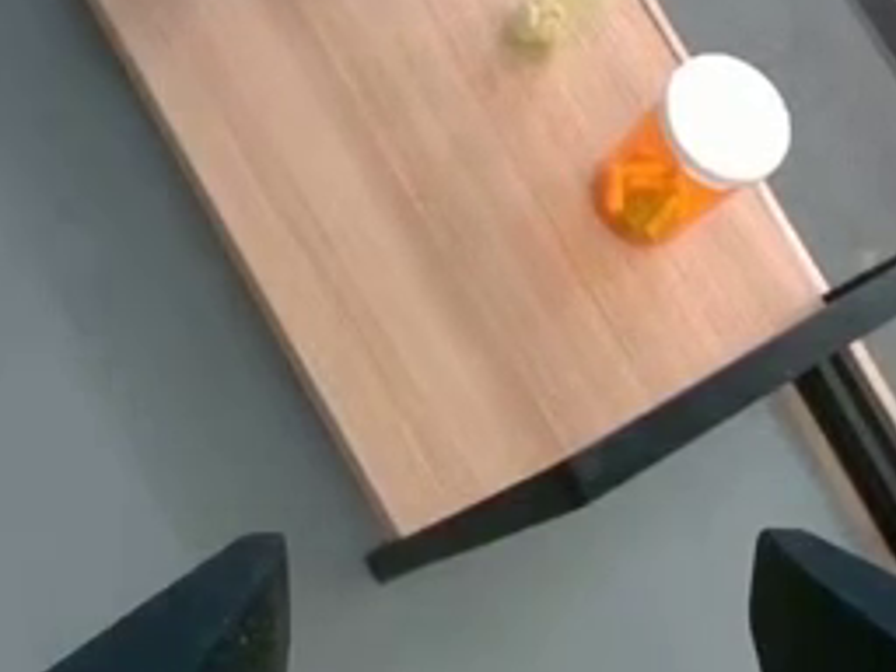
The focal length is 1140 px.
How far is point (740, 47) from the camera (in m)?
1.53
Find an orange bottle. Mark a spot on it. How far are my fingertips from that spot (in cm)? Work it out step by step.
Where the fingertips would meet: pixel (545, 595), depth ~ 10.9 cm
Orange bottle: pixel (701, 148), depth ~ 36.1 cm
Ahead = object depth - fingertip depth = 36.1 - 10.9 = 25.2 cm
Right of the fingertips ~ 7.4 cm
Down from the fingertips ~ -9.9 cm
Distance = sqrt(ahead**2 + right**2 + down**2) = sqrt(25.2**2 + 7.4**2 + (-9.9)**2) = 28.1 cm
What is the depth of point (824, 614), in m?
0.09
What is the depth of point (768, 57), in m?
1.54
